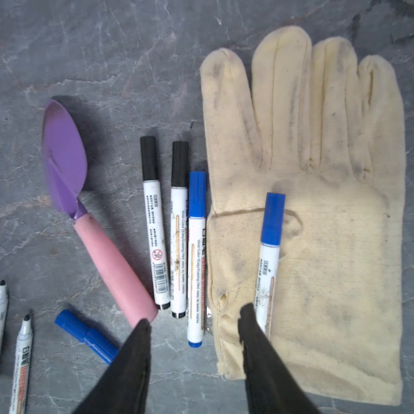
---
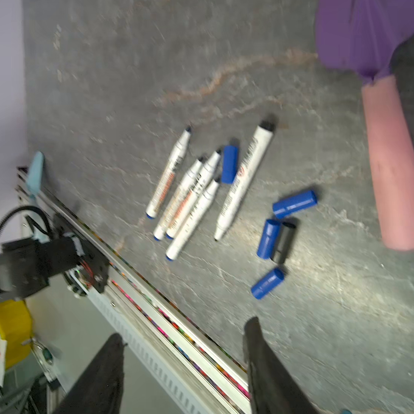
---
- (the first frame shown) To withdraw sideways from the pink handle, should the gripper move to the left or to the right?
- right
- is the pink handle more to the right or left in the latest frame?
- right
